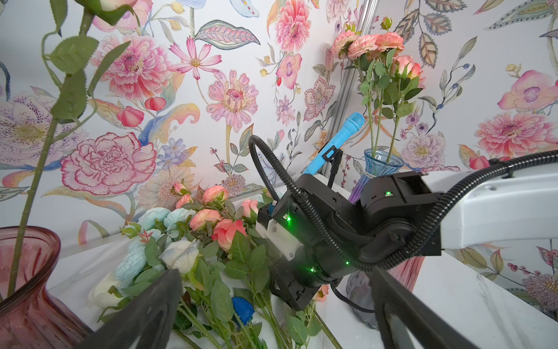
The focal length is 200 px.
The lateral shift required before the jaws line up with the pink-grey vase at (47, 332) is 219 millimeters to the left.
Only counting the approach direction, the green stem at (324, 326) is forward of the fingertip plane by 124 millimeters.
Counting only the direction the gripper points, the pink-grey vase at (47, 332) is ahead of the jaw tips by 39 millimeters.
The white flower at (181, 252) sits 300 millimeters from the gripper's fingertips.
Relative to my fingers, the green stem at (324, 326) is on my right.
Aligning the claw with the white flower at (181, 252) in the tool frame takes 163 millimeters to the left and 180 millimeters down.
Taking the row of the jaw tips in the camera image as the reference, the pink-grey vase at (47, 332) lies below it.
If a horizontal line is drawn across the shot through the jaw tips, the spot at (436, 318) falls below it.
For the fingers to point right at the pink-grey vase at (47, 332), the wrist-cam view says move down.
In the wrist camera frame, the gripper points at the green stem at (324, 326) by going down.
